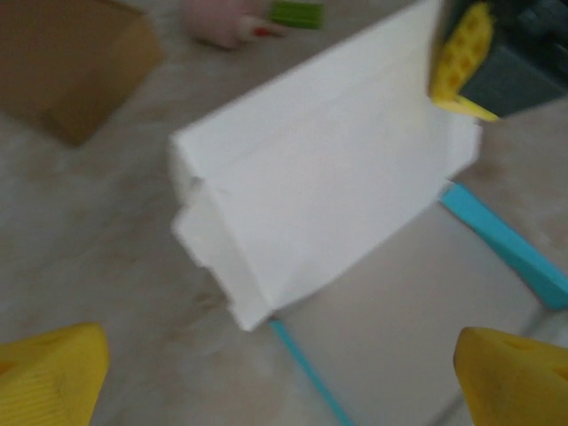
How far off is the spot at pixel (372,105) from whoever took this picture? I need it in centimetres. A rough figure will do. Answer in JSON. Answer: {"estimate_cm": 21}
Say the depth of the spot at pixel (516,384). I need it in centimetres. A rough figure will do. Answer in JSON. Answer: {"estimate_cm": 7}
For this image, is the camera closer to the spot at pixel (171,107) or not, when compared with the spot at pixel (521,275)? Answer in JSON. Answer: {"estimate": false}
